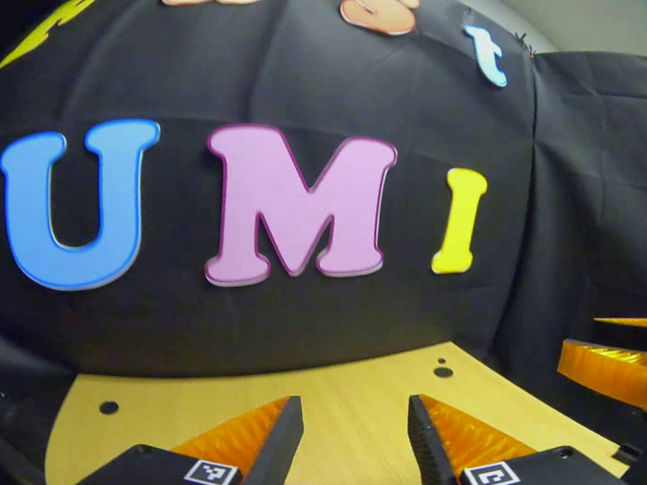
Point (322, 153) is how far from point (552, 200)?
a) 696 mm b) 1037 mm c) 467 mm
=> a)
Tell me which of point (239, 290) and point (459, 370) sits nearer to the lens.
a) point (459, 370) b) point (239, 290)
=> b)
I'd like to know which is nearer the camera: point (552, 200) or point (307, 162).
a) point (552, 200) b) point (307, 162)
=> b)
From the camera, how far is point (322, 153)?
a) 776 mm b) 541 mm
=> b)
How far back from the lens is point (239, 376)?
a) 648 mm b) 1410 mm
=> a)
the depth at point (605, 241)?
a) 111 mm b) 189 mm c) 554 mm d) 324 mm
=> c)
